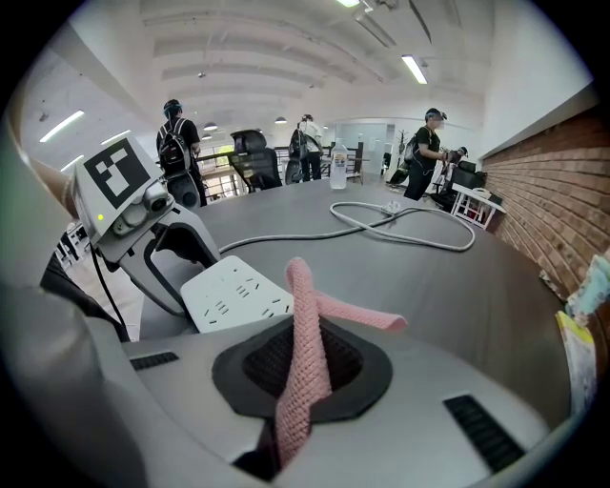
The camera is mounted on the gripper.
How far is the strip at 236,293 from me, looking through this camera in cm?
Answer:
I'd say 13.3 centimeters.
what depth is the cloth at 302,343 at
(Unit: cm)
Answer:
Roughly 7.4 centimeters from the viewpoint.
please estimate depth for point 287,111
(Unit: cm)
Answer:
Estimated at 389.7 centimeters.
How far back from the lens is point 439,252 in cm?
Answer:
It's roughly 22.5 centimeters from the lens.
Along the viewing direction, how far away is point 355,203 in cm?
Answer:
It's 41.8 centimeters away.
